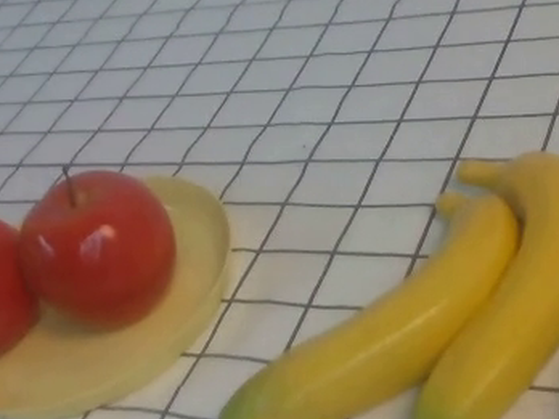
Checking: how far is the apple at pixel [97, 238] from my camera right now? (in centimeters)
The apple at pixel [97, 238] lies at roughly 49.8 centimeters from the camera.

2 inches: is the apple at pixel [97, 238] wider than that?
Yes.

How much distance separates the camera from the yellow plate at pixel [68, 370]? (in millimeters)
The estimated depth of the yellow plate at pixel [68, 370] from the camera is 544 millimeters.

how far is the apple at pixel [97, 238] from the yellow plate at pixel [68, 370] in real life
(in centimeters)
The distance separating the yellow plate at pixel [68, 370] and the apple at pixel [97, 238] is roughly 8.8 centimeters.

